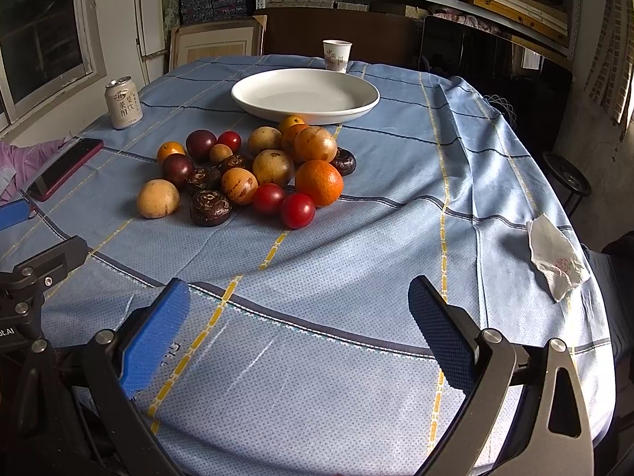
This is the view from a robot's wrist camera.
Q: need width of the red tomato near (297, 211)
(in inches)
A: 1.2 in
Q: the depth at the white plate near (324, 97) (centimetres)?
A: 48.8 cm
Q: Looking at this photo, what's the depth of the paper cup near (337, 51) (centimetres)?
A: 58.8 cm
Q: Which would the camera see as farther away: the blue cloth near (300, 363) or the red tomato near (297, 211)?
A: the red tomato
